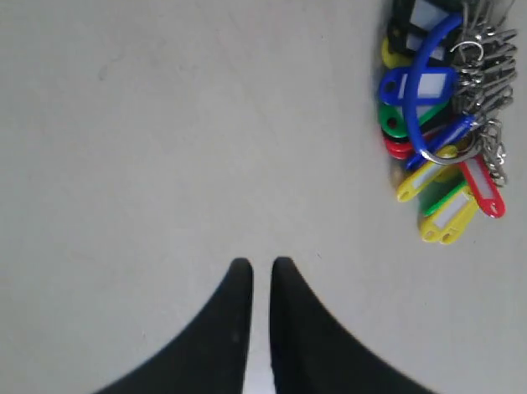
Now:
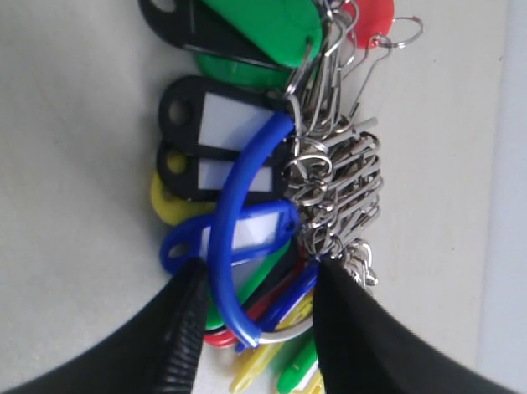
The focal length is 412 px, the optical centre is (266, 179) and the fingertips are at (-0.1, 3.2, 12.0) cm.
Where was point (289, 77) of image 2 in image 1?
out of view
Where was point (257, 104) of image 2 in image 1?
[442, 8]
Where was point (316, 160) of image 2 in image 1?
[473, 47]
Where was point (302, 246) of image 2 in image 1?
[456, 106]
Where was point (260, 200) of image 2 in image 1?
[437, 64]
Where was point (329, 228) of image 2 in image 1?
[476, 100]
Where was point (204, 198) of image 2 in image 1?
[407, 55]
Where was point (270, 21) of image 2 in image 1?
out of view
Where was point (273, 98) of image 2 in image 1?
[451, 5]
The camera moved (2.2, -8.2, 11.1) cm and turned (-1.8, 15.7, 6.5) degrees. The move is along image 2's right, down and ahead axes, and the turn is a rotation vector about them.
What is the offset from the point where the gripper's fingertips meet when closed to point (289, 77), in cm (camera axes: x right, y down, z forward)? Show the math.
In image 1: out of view, so can't triangulate
Estimated depth ≈ 12.1 cm
Right of the camera = (x - centre x) × depth / focal length = (289 - 266) × 12.1 / 412 = 0.7 cm
Down from the camera = (y - centre y) × depth / focal length = (77 - 179) × 12.1 / 412 = -3.0 cm
Offset = (right, down, depth) - fingertips = (0.7, -3.0, 12.1) - (-0.1, 3.2, 12.0) = (0.8, -6.2, 0.1) cm
Between the fingers? no
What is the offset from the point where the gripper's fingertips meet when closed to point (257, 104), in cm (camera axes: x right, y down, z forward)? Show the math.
In image 1: (442, 8)
Lens distortion: small
Without the rotation = (442, 8) rotated by (1.8, -15.7, -6.5) degrees = (302, -7)
Shift in y = -7 - 104 = -111 px
Pixels from centre = -7 - 179 = -186 px
Depth = (focal length × move down - pixels from centre × move ahead) / shift = (412 × (-8.2) - (-186) × 11.1) / (-111) = (-3378.4 - (-2064.6)) / (-111) = -1313.8 / (-111) = 11.8 cm
Right of the camera = (x - centre x) × depth / focal length = (257 - 266) × 11.8 / 412 = -0.3 cm
Down from the camera = (y - centre y) × depth / focal length = (104 - 179) × 11.8 / 412 = -2.1 cm
Offset = (right, down, depth) - fingertips = (-0.3, -2.1, 11.8) - (-0.1, 3.2, 12.0) = (-0.2, -5.3, -0.2) cm
Between the fingers? no
